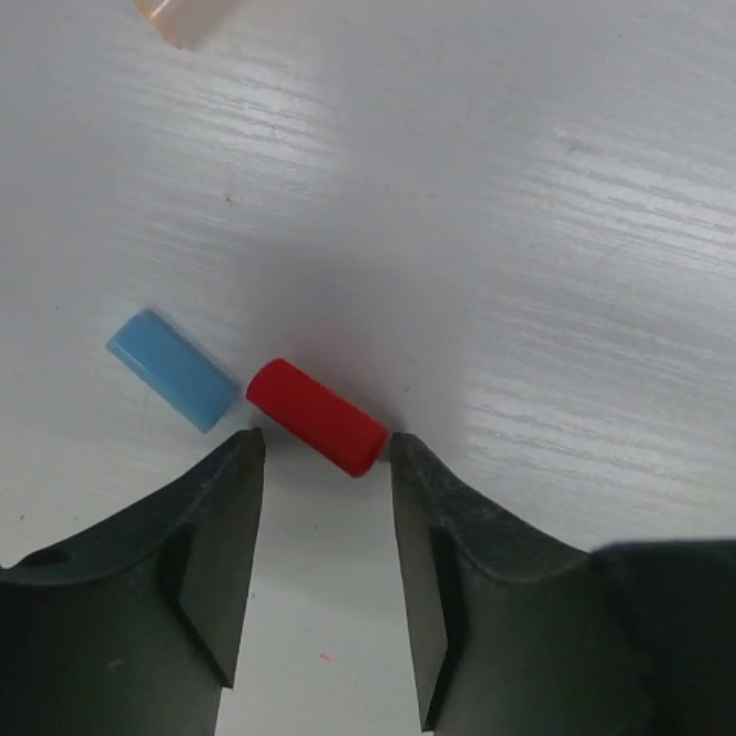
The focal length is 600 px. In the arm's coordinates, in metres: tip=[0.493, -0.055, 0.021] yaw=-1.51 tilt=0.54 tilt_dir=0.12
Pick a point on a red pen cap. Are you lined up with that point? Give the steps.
Red pen cap: pixel (312, 413)
Going straight down, the gripper lands at: (325, 441)
Offset right in the picture ≈ -0.002 m
Offset up in the picture ≈ 0.010 m
Picture right, in the arm's axes = (cos(yaw), sin(yaw)) = (cos(-1.51), sin(-1.51)) = (0.061, -0.998)
Picture up, in the arm's axes = (-sin(yaw), cos(yaw)) = (0.998, 0.061)
Move = offset right * picture right + offset up * picture up = -0.002 * (0.061, -0.998) + 0.010 * (0.998, 0.061) = (0.010, 0.003) m
Goal = tip + move = (0.493, -0.055) + (0.010, 0.003) = (0.503, -0.052) m
Distance to move = sqrt(0.010^2 + 0.003^2) = 0.010 m
Lined up (within 0.02 m)? 0.010 < 0.02, so yes
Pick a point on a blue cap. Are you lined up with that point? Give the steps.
Blue cap: pixel (166, 361)
Going straight down, the gripper lands at: (325, 441)
Offset right in the picture ≈ -0.036 m
Offset up in the picture ≈ 0.023 m
Picture right, in the arm's axes = (cos(yaw), sin(yaw)) = (cos(-1.51), sin(-1.51)) = (0.061, -0.998)
Picture up, in the arm's axes = (-sin(yaw), cos(yaw)) = (0.998, 0.061)
Move = offset right * picture right + offset up * picture up = -0.036 * (0.061, -0.998) + 0.023 * (0.998, 0.061) = (0.021, 0.037) m
Goal = tip + move = (0.493, -0.055) + (0.021, 0.037) = (0.514, -0.018) m
Distance to move = sqrt(0.021^2 + 0.037^2) = 0.043 m
Lined up (within 0.02 m)? 0.043 >= 0.02, so no
